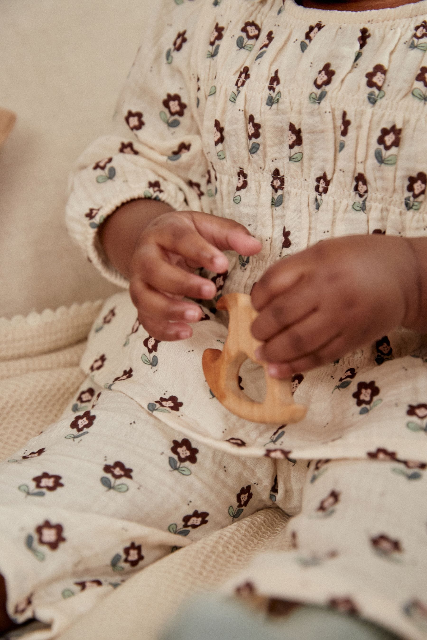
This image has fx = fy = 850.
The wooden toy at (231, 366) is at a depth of 397 millimetres.
